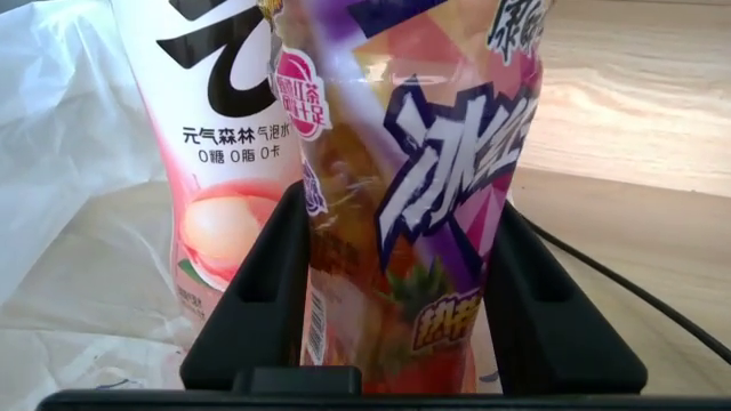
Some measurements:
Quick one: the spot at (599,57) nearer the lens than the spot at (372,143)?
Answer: No.
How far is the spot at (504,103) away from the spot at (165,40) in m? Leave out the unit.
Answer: 0.096
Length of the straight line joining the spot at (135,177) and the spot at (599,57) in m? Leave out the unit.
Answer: 0.385
